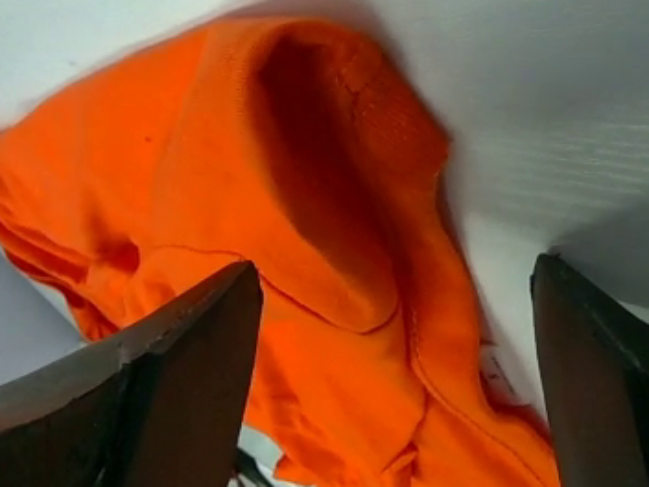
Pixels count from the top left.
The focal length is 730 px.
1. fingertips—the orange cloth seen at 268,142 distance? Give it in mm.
36
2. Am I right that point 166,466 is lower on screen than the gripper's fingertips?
yes
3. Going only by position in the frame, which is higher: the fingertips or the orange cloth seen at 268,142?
the orange cloth seen at 268,142
